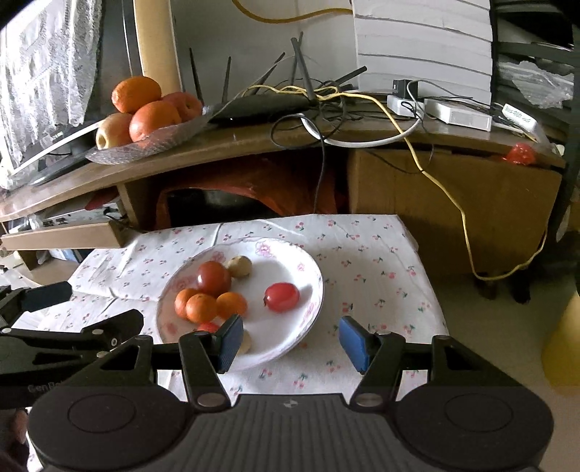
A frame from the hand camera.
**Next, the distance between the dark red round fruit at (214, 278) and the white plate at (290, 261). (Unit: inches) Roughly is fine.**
approximately 4 in

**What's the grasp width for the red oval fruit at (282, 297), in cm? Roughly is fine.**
approximately 4 cm

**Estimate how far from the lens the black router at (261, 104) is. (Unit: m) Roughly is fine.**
approximately 0.46 m

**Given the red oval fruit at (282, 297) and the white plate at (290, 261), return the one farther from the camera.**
the white plate

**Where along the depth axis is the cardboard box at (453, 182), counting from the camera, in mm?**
approximately 363 mm

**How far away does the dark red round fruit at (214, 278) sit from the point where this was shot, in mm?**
approximately 286 mm

